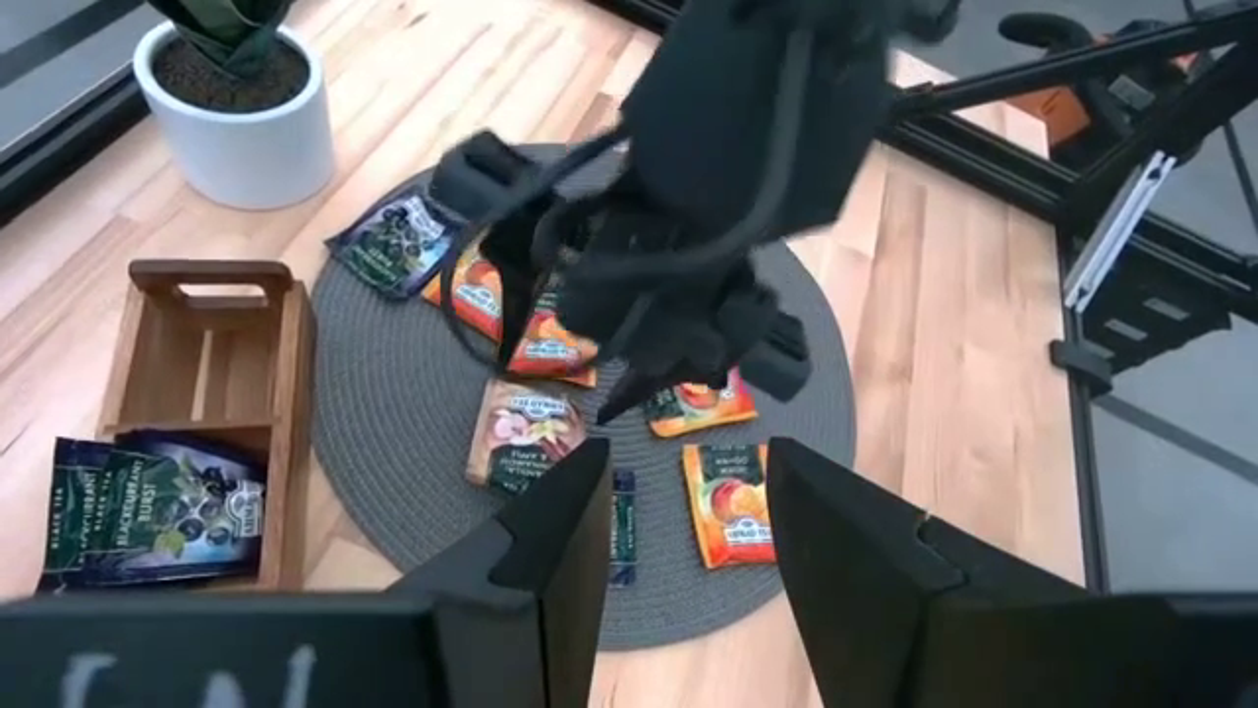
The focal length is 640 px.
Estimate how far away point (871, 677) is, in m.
0.070
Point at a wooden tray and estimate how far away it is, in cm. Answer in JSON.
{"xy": [217, 351], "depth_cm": 35.0}
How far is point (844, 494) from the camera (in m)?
0.081
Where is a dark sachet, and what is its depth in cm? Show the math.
Pixel: (626, 537)
Opposite edges: (623, 471), (623, 587)
Size in pixels = 587 - 471 = 116 px
True size ≈ 6.6 cm
Distance from the camera = focal length · true size / size in pixels = 640 · 6.6 / 116 = 36.4 cm
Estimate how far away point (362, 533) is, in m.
0.334
